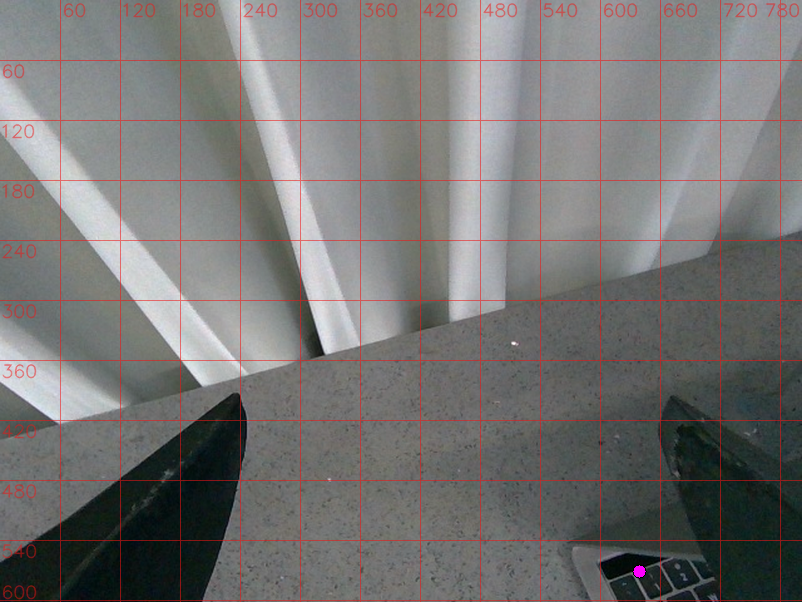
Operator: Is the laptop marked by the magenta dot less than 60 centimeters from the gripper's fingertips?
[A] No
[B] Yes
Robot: B
